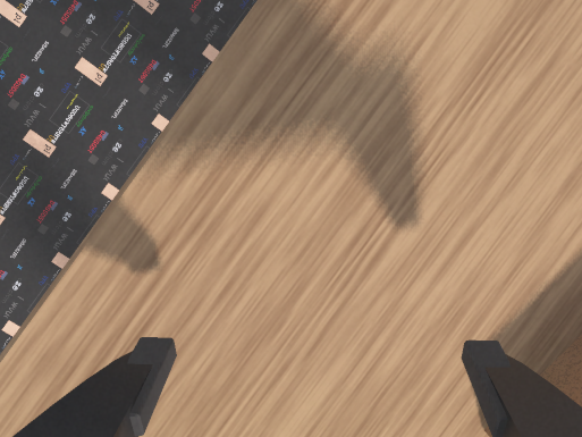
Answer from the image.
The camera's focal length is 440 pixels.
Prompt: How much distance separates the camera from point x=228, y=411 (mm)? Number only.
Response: 155

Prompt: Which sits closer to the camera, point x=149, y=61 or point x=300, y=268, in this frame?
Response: point x=300, y=268

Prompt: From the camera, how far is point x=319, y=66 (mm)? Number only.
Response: 148

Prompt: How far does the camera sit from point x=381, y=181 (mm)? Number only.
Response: 153

